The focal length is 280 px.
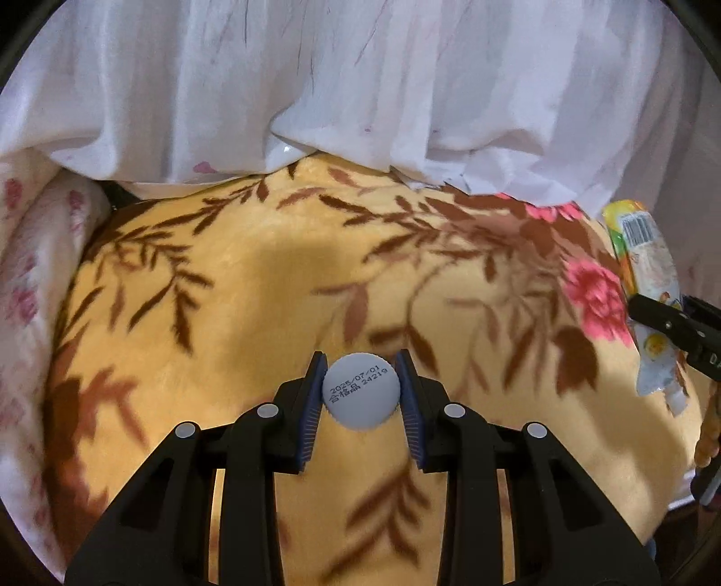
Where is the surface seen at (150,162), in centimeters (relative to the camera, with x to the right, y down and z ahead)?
(-27.0, -16.5, 24.6)

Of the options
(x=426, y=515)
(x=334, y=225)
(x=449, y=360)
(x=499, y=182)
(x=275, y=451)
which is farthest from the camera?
(x=499, y=182)

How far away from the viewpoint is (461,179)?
434mm

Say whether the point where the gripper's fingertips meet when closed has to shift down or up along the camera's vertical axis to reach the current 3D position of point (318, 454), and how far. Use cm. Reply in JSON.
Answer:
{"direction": "down", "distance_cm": 7.9}

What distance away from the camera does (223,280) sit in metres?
0.257

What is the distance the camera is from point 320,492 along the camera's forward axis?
155 millimetres

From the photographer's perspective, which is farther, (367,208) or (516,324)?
(367,208)

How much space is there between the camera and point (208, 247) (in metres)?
0.282

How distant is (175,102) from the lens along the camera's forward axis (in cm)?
21.6

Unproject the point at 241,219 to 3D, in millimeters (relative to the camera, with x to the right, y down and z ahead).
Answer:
(-152, -92, 316)

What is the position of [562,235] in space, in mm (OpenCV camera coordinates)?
(354, -102, 391)

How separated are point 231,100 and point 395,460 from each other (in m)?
0.387

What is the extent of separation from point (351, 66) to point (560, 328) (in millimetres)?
397

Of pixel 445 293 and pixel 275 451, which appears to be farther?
pixel 445 293

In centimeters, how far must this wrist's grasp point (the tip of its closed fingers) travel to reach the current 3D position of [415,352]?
11.2

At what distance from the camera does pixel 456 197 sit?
1.320ft

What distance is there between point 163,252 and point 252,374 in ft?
0.661

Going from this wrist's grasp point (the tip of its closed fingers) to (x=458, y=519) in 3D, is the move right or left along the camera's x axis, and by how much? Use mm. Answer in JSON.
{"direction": "right", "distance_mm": 21}

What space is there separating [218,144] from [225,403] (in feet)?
0.984

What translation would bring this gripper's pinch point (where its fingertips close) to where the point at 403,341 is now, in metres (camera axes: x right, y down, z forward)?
(0.035, 0.007, 0.106)

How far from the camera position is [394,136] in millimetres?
316

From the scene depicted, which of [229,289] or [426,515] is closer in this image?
[426,515]

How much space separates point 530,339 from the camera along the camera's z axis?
254 millimetres

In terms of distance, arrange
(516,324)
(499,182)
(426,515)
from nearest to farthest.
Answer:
(426,515), (516,324), (499,182)

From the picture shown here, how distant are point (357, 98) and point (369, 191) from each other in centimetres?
13.5

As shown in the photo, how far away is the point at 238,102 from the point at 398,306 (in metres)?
0.291

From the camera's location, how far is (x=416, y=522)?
5.74 inches
